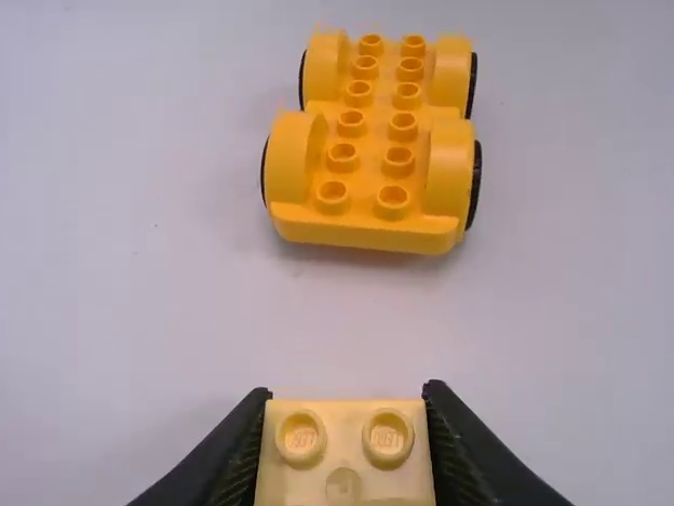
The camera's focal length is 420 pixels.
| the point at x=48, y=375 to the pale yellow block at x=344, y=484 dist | 87 mm |
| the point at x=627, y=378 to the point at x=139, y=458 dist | 119 mm |
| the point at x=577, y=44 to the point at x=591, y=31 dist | 16 mm |
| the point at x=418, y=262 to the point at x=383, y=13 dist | 159 mm |
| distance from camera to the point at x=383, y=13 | 220 mm |
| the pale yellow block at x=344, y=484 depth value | 76 mm |
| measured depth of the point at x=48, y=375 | 113 mm |
